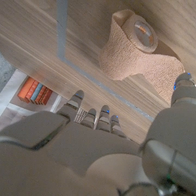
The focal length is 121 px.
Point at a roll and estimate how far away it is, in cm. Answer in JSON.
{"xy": [152, 44], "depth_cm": 14.9}
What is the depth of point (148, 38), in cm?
14.8
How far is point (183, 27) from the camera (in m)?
0.15
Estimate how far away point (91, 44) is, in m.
0.23
